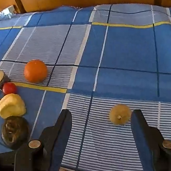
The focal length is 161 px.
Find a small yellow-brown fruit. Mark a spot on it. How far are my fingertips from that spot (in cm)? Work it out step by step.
Where the fingertips would meet: at (102, 114), depth ≈ 12.9 cm
Small yellow-brown fruit: at (120, 114), depth ≈ 18.5 cm
Forward = object depth − fingertip depth = 18.5 − 12.9 = 5.6 cm
Right of the fingertips ≈ 2.2 cm
Down from the fingertips ≈ 1.6 cm
Distance = √(forward² + right² + down²) = √(5.6² + 2.2² + 1.6²) = 6.2 cm
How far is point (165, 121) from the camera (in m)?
0.191
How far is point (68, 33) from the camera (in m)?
0.312
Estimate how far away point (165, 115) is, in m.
0.195
